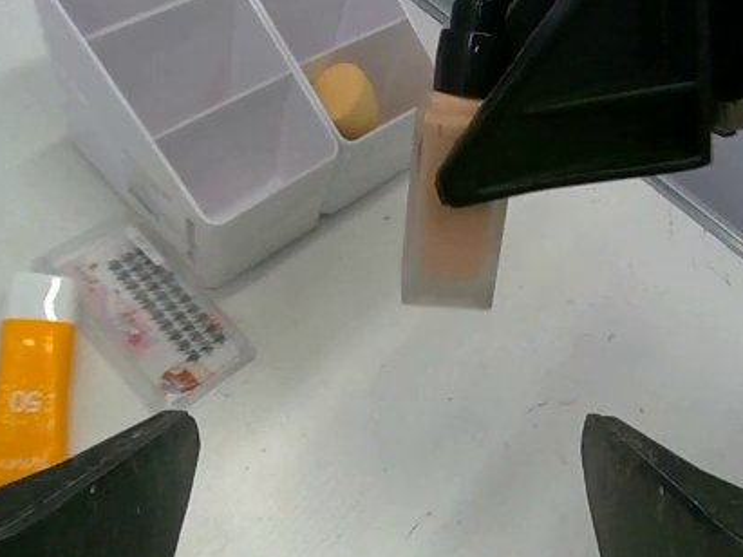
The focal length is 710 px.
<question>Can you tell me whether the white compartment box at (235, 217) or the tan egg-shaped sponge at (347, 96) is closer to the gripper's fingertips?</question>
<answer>The white compartment box.</answer>
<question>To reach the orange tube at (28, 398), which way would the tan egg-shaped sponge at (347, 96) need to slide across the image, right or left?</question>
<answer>Left.</answer>
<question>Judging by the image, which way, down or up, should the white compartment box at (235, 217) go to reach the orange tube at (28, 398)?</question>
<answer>Down.</answer>
